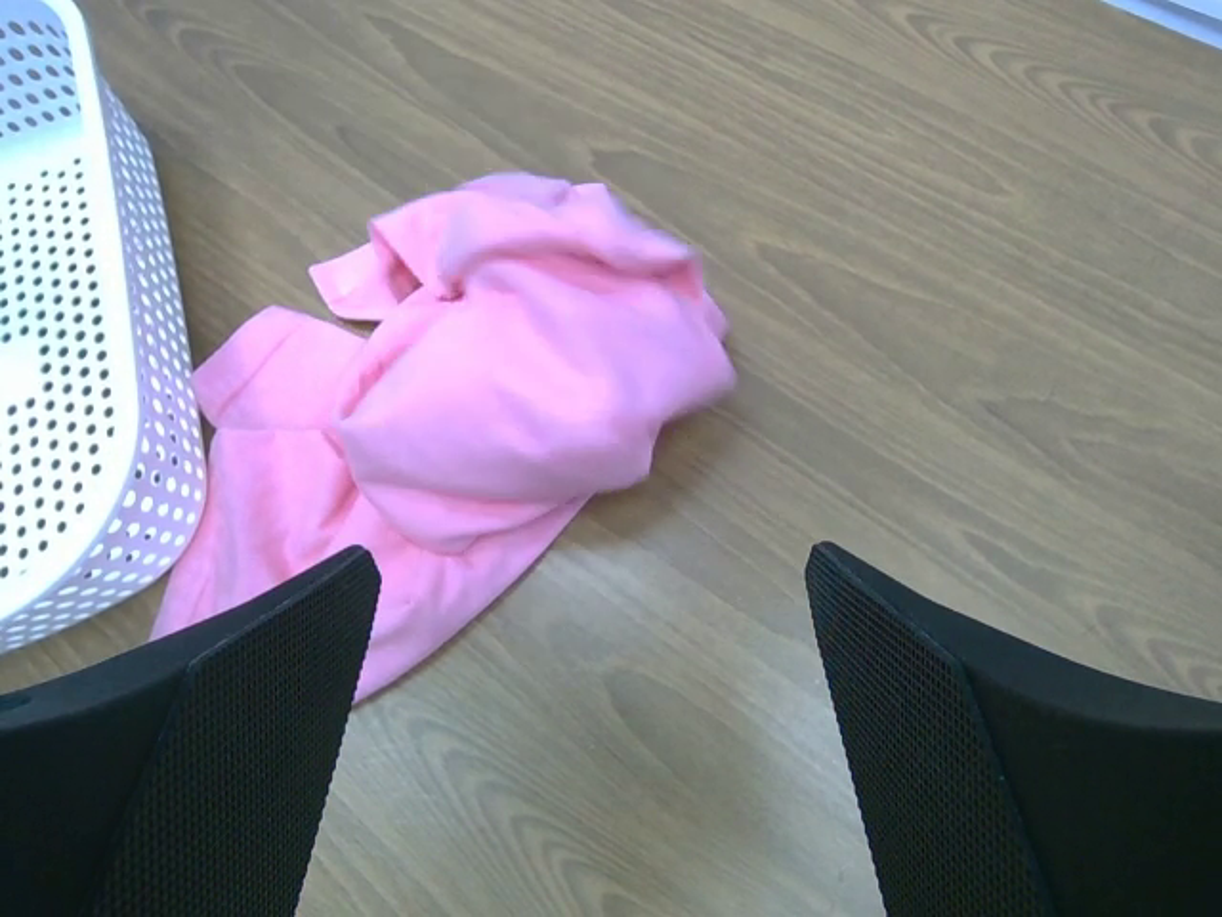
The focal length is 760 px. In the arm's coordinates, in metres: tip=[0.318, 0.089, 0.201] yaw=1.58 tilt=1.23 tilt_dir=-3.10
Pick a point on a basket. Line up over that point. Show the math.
Basket: pixel (100, 421)
Going straight down, the gripper lands at: (645, 661)
Error right in the image ≈ -0.281 m
Error up in the image ≈ 0.126 m
Image right, in the arm's axes = (cos(yaw), sin(yaw)) = (cos(1.58), sin(1.58)) = (-0.009, 1.000)
Image up, in the arm's axes = (-sin(yaw), cos(yaw)) = (-1.000, -0.009)
Move = error right × image right + error up × image up = -0.281 × (-0.009, 1.000) + 0.126 × (-1.000, -0.009) = (-0.123, -0.282) m
Target = tip + move = (0.318, 0.089) + (-0.123, -0.282) = (0.195, -0.193) m
Distance to move = √((-0.123)² + (-0.282)²) = 0.308 m
Lined up already (within 0.02 m)? 0.308 ≥ 0.02, so no
